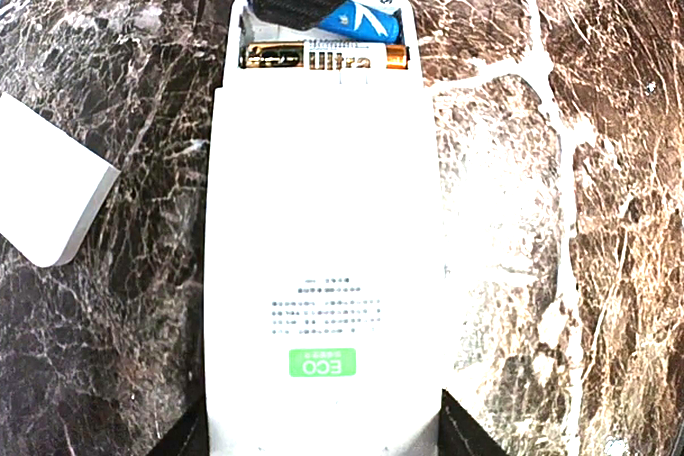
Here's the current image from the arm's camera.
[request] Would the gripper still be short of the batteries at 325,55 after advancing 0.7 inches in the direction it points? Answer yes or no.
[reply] yes
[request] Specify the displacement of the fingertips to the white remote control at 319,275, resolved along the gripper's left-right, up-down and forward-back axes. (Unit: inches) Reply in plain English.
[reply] 0.1 inches left, 1.6 inches up and 0.3 inches forward, relative to the hand.
